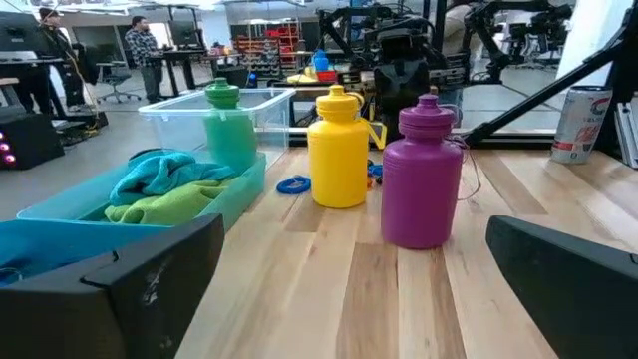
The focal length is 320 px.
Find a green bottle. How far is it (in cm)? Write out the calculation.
Pixel: (231, 135)
Edges: (205, 129), (251, 121)
Span in the image = √((251 - 205)² + (129 - 121)²) = 47 px
Physical span ≈ 8.3 cm
Distance from the camera = focal length · physical span / span in the image = 320 · 8.3 / 47 = 56.5 cm
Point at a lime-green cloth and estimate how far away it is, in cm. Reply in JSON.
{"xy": [169, 209], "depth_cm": 40.1}
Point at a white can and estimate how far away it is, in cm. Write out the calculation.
Pixel: (588, 99)
Edges: (570, 163), (591, 86)
Span in the image = √((591 - 570)² + (163 - 86)²) = 80 px
Physical span ≈ 14.9 cm
Distance from the camera = focal length · physical span / span in the image = 320 · 14.9 / 80 = 59.6 cm
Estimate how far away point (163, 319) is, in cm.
7.3
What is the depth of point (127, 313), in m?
0.06
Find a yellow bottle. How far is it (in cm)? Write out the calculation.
Pixel: (337, 134)
Edges: (326, 206), (358, 95)
Span in the image = √((358 - 326)² + (206 - 95)²) = 116 px
Physical span ≈ 17.4 cm
Distance from the camera = focal length · physical span / span in the image = 320 · 17.4 / 116 = 48.0 cm
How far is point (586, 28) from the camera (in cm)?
242.2
